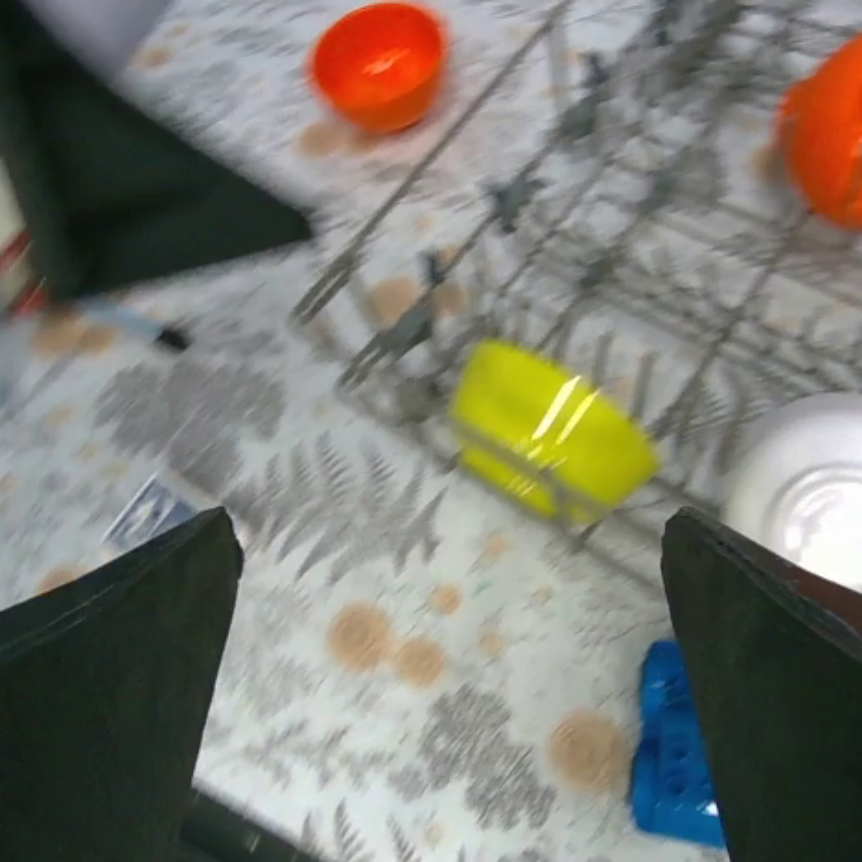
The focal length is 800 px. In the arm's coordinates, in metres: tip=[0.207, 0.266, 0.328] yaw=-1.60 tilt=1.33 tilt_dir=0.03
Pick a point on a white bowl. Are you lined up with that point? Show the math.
White bowl: at (848, 479)
Going straight down, the gripper lands at: (588, 713)
Gap right in the picture ≈ 0.124 m
Gap up in the picture ≈ 0.077 m
Picture right, in the arm's axes = (cos(yaw), sin(yaw)) = (cos(-1.60), sin(-1.60)) = (-0.029, -1.000)
Picture up, in the arm's axes = (-sin(yaw), cos(yaw)) = (1.000, -0.029)
Move = gap right × picture right + gap up × picture up = 0.124 × (-0.029, -1.000) + 0.077 × (1.000, -0.029) = (0.073, -0.126) m
Target = tip + move = (0.207, 0.266) + (0.073, -0.126) = (0.280, 0.140) m
Distance to move = √(0.073² + (-0.126)²) = 0.146 m
Lined up (within 0.02 m)? 0.146 ≥ 0.02, so no
